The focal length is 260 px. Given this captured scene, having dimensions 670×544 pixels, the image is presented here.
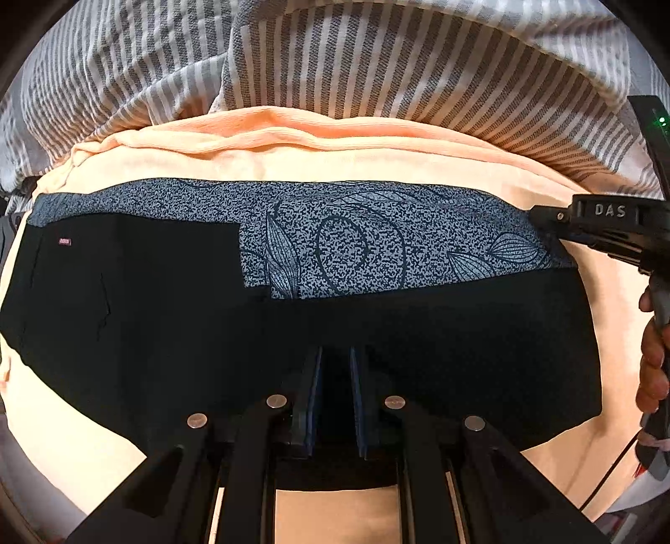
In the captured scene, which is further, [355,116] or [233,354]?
[355,116]

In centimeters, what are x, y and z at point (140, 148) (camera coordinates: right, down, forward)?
(-20.2, -14.0, 18.0)

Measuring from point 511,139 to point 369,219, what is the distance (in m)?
0.188

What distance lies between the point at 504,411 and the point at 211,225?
0.213 meters

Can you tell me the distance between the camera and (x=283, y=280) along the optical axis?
0.133 meters

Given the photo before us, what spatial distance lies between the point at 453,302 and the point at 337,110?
18.4 centimetres

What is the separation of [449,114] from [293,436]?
24.4cm

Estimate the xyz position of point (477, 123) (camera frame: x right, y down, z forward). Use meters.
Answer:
(0.124, -0.143, 0.171)

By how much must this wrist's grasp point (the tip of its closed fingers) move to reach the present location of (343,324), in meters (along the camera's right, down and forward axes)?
(0.003, -0.015, -0.007)

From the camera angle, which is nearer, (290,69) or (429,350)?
(429,350)

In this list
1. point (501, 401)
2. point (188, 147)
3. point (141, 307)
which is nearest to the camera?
point (501, 401)

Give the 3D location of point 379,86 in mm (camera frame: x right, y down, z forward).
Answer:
(33, -158, 160)

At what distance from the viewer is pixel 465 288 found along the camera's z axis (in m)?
0.122

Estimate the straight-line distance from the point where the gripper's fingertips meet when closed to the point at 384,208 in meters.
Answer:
0.079

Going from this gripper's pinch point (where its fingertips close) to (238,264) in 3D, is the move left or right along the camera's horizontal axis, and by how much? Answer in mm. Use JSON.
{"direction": "left", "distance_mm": 58}

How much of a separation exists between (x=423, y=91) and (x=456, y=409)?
0.220m

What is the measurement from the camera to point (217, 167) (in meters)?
0.194

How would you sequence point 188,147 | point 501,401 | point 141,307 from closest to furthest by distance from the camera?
point 501,401, point 141,307, point 188,147

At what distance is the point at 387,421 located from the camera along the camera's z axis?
0.072m

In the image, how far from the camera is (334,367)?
0.118 metres

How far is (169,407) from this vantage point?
0.113 m

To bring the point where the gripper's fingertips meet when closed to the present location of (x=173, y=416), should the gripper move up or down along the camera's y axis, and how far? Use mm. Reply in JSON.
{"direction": "down", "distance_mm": 40}

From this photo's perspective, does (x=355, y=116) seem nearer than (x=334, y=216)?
No

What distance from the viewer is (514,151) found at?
0.628 ft

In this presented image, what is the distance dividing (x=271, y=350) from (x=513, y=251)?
142 millimetres

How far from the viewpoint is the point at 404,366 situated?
0.375 ft

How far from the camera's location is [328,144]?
0.649 ft
